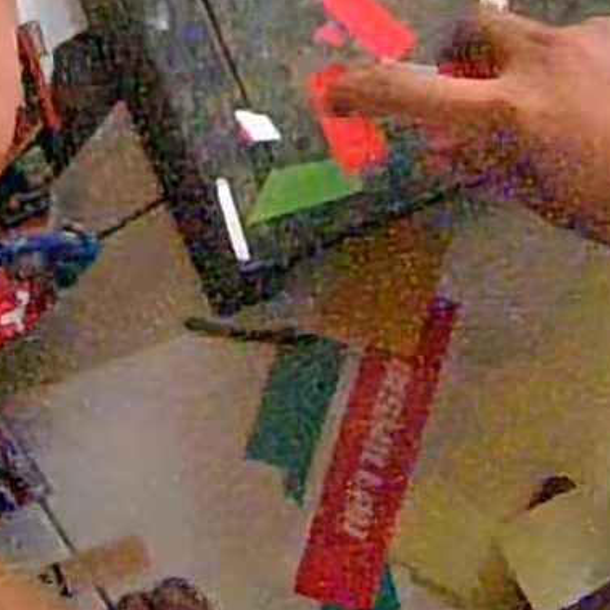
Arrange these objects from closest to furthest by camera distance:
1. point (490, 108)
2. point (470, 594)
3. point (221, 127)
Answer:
point (490, 108)
point (221, 127)
point (470, 594)

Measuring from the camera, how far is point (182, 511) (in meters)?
0.689

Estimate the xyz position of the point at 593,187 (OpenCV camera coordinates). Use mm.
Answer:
(105, -42, 420)

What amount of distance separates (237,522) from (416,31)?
32.5 cm

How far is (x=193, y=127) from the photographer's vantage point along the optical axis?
0.504 m

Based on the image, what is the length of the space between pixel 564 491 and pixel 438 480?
0.262 feet

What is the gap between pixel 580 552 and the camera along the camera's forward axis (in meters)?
0.695

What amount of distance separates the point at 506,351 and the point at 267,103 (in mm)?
274

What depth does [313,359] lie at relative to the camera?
2.308ft

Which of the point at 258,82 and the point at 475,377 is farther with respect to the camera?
the point at 475,377

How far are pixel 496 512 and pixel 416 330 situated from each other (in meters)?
0.122

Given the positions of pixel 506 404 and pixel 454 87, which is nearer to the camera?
pixel 454 87

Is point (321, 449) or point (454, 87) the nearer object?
point (454, 87)

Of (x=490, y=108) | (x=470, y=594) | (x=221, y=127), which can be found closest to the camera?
(x=490, y=108)

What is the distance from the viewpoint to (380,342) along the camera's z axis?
0.705m

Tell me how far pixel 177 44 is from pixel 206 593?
33.7 centimetres

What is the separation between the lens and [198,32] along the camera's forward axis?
0.509 metres

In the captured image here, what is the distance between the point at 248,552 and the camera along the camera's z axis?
69.7 centimetres

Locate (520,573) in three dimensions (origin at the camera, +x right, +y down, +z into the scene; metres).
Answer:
(0.131, 0.163, 0.687)

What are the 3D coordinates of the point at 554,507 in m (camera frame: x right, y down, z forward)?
(0.155, 0.126, 0.706)

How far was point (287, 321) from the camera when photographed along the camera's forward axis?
0.700m

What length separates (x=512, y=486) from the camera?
0.706 m

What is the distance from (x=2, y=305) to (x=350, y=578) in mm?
273
